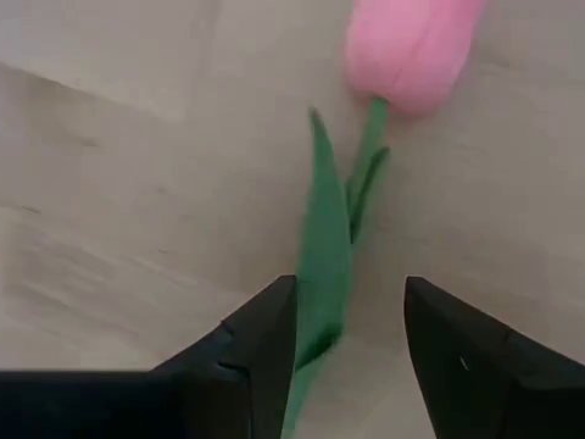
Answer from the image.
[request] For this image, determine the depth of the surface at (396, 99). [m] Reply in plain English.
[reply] Looking through the camera, the surface at (396, 99) is about 0.103 meters away.
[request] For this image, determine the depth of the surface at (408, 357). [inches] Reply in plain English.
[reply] The surface at (408, 357) sits 4.7 inches from the camera.
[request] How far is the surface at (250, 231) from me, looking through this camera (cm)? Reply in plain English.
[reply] The z-distance from the camera to the surface at (250, 231) is 12.5 centimeters.
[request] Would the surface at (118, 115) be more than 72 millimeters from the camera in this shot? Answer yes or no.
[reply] yes
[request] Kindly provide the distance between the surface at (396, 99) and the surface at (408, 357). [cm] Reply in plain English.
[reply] distance from the surface at (396, 99) to the surface at (408, 357) is roughly 7.7 centimeters
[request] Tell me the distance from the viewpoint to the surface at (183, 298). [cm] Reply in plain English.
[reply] The surface at (183, 298) appears at a camera distance of 13.0 centimeters.
